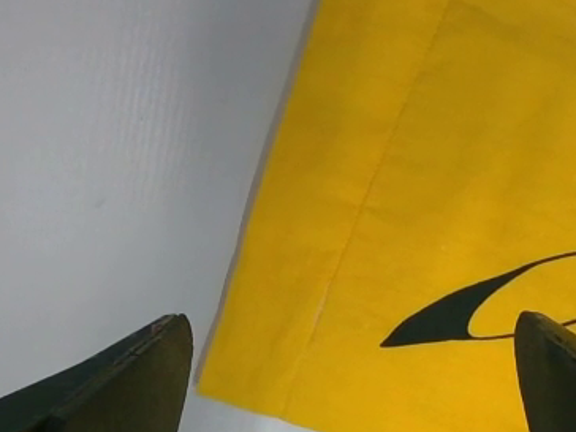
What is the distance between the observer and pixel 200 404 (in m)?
0.29

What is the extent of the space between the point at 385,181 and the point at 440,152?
0.03 m

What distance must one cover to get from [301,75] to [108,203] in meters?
0.10

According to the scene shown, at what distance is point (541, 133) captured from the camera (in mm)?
235

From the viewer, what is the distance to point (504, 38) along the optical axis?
22.5cm

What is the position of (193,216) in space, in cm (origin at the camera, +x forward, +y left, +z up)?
(26.2, 3.9, 0.0)

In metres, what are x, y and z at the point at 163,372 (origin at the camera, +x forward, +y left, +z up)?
(0.130, 0.026, -0.033)

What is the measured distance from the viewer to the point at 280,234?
0.26m

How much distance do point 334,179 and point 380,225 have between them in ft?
0.09

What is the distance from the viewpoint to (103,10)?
23.9 cm

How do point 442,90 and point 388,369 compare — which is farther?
point 388,369

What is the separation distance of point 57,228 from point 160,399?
0.16 m

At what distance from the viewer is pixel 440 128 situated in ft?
0.78

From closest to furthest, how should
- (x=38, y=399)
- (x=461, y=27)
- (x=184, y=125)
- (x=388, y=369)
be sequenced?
(x=38, y=399)
(x=461, y=27)
(x=184, y=125)
(x=388, y=369)

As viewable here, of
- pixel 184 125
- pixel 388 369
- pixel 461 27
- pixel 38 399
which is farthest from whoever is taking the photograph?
pixel 388 369

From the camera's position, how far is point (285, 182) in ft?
0.83

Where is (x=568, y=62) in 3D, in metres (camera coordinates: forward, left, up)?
(0.225, -0.105, 0.058)

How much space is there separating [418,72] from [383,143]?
0.03 m

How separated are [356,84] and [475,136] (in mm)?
51

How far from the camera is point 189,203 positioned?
0.855ft

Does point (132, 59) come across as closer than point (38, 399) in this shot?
No

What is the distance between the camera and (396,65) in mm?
232

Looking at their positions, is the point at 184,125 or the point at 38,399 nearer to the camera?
the point at 38,399
